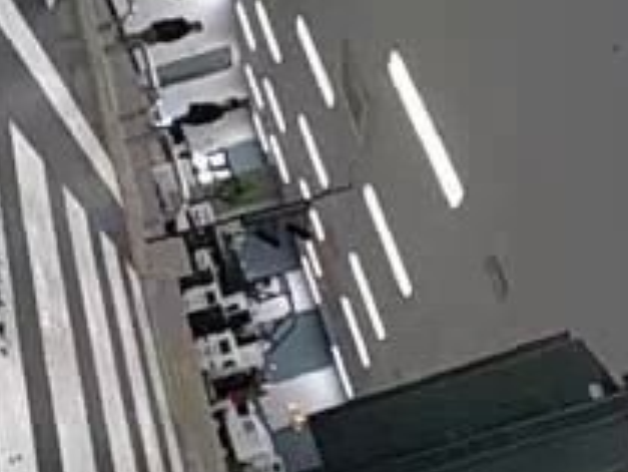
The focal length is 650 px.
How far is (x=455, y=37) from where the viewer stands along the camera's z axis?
412.0 cm

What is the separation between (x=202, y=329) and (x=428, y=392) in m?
8.34

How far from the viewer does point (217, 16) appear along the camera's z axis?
8.43m

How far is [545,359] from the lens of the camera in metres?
1.74

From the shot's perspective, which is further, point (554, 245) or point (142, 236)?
point (142, 236)

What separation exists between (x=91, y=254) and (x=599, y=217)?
11.076 ft

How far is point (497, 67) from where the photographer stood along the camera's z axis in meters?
3.76

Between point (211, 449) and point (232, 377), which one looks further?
point (232, 377)

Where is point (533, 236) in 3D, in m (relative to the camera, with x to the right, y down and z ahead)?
(1.217, -0.006, 3.965)

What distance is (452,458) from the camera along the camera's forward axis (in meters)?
1.57

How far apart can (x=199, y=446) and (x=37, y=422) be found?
434.1cm

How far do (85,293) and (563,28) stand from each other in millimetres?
3203

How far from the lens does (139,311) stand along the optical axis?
20.394ft

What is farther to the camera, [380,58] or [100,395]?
[380,58]

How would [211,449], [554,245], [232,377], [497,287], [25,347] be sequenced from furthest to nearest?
1. [232,377]
2. [211,449]
3. [497,287]
4. [554,245]
5. [25,347]

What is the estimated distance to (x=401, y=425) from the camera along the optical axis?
5.447 feet

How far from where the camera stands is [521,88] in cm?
358.2

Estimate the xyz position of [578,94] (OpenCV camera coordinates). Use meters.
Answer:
(1.163, -0.639, 3.128)

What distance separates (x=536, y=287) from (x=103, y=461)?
2.74 meters

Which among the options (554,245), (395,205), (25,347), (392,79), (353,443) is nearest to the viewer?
(353,443)

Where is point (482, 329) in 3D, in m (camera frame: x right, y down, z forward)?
(1.217, 0.688, 5.168)

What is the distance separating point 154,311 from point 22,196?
3691 mm

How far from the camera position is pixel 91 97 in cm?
674.3
